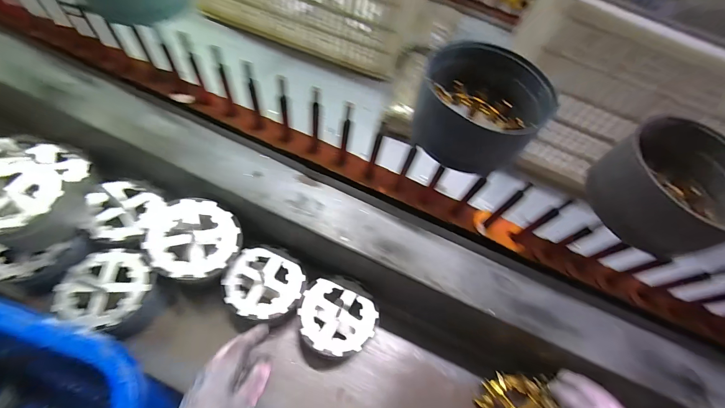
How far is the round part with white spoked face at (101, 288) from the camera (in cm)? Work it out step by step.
Endpoints: (51, 302), (167, 302)
Real span ≈ 19.1 cm
Span in the image = 167 - 51 = 116 px
Focal length ≈ 310 px
Depth = focal length * real span / span in the image = 310 * 19.1 / 116 = 51.0 cm
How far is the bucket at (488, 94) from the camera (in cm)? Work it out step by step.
Endpoints: (413, 109), (557, 109)
Real span ≈ 16.1 cm
Span in the image = 557 - 413 = 144 px
Depth = focal length * real span / span in the image = 310 * 16.1 / 144 = 34.7 cm
